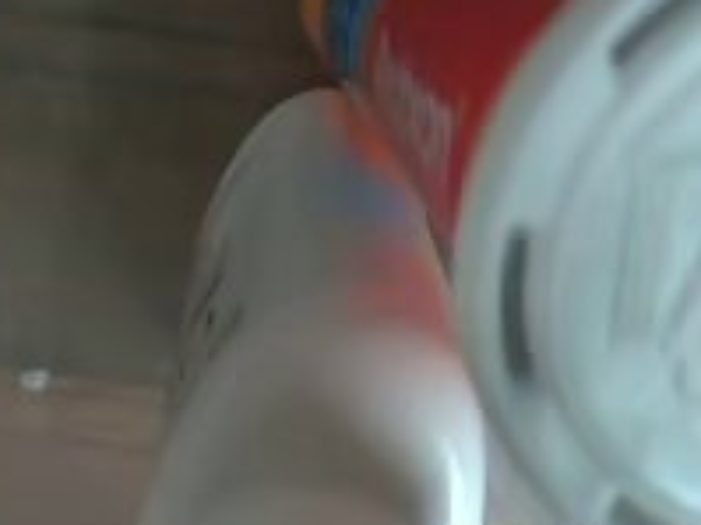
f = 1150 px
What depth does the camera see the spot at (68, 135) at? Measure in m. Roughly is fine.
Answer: 0.19
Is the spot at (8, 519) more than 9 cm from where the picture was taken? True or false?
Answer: true
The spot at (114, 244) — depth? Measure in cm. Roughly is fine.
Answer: 20
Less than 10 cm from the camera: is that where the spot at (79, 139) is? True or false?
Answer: false
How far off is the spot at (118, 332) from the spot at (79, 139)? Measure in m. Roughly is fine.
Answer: 0.04
